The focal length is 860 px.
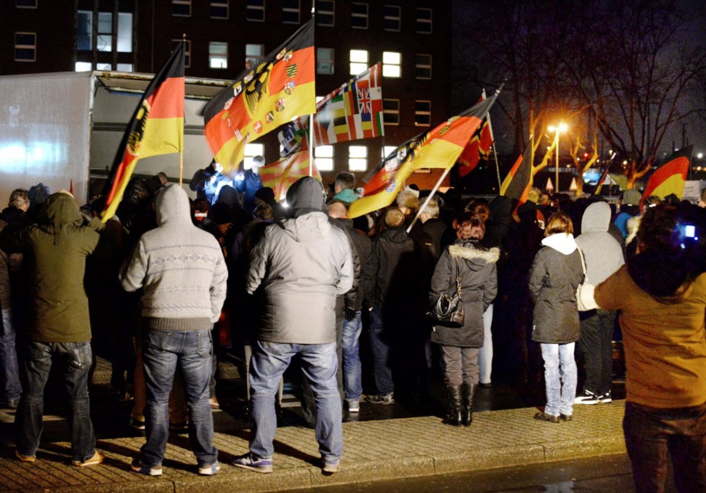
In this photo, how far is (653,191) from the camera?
13.0m

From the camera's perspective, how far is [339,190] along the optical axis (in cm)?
980

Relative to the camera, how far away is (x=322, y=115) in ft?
39.4

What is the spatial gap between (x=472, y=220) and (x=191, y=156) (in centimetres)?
892

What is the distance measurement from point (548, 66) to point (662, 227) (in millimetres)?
39805

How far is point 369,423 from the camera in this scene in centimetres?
771

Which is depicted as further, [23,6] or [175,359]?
[23,6]

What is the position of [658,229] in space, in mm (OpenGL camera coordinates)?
(1578, 90, -4438)

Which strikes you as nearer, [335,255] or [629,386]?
[629,386]

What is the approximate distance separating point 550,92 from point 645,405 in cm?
3986

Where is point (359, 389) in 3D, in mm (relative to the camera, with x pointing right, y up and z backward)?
(62, -1422, -8562)

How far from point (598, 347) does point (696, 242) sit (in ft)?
15.6

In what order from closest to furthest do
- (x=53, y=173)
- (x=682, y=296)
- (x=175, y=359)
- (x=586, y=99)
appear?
(x=682, y=296) < (x=175, y=359) < (x=53, y=173) < (x=586, y=99)

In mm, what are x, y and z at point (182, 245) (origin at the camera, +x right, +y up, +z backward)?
(-1178, 6, -5945)

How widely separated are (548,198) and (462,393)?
20.6 feet

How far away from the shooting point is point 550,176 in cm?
6241

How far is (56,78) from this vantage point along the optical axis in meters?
13.4

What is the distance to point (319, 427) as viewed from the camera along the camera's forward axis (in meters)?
6.34

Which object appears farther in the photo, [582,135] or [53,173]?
[582,135]

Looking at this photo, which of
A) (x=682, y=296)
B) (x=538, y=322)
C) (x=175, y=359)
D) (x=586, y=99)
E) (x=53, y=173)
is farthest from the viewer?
(x=586, y=99)

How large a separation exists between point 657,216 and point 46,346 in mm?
4225

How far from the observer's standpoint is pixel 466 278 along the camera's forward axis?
7875 millimetres

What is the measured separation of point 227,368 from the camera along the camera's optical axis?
10219mm
